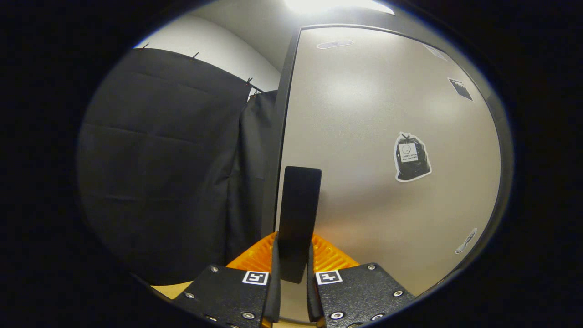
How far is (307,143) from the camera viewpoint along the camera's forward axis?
15.5 centimetres

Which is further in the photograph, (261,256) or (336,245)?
(336,245)

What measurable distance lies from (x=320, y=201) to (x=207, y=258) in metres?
0.836

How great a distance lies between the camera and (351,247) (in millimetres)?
127

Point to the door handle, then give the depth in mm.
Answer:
(298, 214), 112 mm

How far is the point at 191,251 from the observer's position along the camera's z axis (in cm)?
46.6

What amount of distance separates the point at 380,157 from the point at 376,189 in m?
0.036

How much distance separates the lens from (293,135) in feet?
0.532

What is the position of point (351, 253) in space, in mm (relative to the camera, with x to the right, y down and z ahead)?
(67, 111, 126)

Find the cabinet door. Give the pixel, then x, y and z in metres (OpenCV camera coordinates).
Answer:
(387, 150), at (0.097, -0.020, 0.123)

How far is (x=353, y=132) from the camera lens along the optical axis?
13.8 cm

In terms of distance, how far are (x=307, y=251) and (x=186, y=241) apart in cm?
71.1

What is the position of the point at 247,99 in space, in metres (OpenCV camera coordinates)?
(-0.388, -0.665, 1.071)

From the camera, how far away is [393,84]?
0.119 m

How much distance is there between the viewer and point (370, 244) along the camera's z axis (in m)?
0.119

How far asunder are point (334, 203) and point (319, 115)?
110 mm

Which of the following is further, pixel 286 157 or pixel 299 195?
pixel 286 157

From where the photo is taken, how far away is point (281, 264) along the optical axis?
0.357 feet

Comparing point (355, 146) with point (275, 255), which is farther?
point (355, 146)
